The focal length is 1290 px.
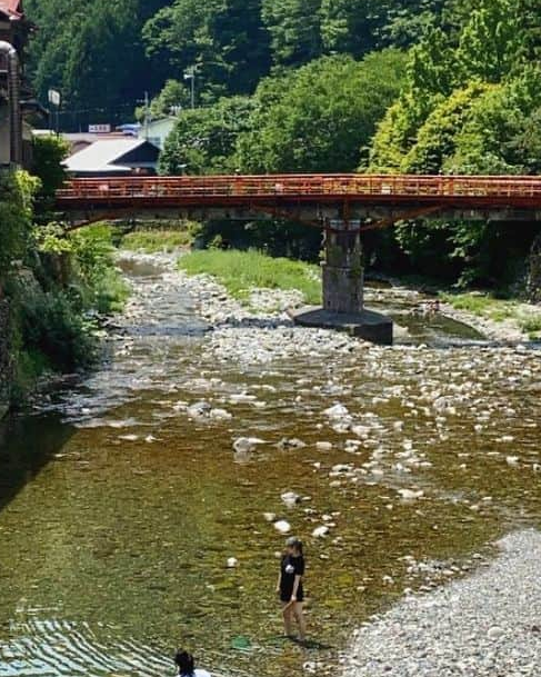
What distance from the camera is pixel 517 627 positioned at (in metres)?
15.4

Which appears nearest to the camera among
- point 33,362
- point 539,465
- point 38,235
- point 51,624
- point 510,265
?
point 51,624

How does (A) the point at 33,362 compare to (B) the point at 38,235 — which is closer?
(A) the point at 33,362

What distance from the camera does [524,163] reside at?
51527 millimetres

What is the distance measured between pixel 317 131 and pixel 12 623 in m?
54.4

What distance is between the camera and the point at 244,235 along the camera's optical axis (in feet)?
218

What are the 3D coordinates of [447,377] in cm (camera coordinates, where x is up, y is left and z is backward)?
(-95, -447, -3347)

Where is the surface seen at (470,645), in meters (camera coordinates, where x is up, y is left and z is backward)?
(-3.34, -2.18, -14.78)

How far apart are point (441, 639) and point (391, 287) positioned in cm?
3933

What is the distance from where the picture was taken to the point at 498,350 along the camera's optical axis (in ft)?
125

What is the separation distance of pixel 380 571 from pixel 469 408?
12.2m

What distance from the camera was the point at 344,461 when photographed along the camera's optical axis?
24.0 meters

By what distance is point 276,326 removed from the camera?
4141 centimetres

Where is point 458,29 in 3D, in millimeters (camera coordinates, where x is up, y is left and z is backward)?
(17685, -10780, -73364)

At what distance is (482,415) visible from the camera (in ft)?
94.1

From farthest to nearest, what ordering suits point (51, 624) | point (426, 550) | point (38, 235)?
point (38, 235) > point (426, 550) > point (51, 624)

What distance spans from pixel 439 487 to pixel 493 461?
2531 millimetres

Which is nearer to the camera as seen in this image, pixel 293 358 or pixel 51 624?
pixel 51 624

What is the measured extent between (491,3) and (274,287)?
22.7m

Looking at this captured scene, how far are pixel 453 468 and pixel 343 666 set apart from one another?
975 cm

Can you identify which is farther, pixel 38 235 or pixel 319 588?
pixel 38 235

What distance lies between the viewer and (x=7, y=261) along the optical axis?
101 feet

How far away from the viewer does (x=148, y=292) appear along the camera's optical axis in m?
51.2
